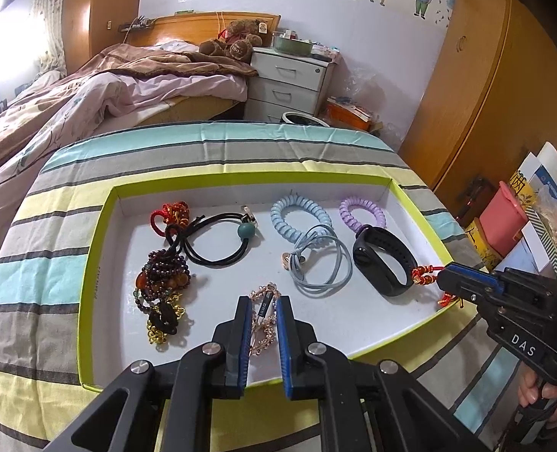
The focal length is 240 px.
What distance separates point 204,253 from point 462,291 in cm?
19.9

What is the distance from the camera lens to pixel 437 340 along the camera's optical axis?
0.15m

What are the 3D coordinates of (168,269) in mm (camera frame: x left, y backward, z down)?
(66, -128, 26)

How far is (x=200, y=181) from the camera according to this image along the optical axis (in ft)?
0.59

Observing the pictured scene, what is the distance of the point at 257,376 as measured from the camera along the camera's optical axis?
0.11 metres

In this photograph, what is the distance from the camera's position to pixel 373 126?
133.4 cm

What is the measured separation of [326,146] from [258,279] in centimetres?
24.5

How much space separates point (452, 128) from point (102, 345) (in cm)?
113.4

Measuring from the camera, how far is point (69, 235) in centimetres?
14.3

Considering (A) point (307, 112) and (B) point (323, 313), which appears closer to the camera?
(B) point (323, 313)

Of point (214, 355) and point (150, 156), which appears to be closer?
point (214, 355)

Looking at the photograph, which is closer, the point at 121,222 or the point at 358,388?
the point at 358,388

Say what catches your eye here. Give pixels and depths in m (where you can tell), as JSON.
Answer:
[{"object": "lilac spiral hair tie", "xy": [362, 214]}, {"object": "teal bead", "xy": [246, 230], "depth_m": 0.173}, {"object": "pale blue spiral hair tie", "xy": [301, 218]}, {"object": "striped cloth", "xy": [230, 147], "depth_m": 0.274}, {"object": "rose-gold hair clip", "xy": [265, 321], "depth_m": 0.136}, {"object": "black fitness band", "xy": [383, 260]}]

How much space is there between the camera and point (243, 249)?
0.17m

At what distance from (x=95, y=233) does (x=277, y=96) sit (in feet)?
3.99

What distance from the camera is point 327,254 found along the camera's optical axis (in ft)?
0.61

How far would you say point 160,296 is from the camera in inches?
4.78

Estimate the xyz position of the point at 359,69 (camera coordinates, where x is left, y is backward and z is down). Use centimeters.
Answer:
(-53.7, -121.2, -102.3)
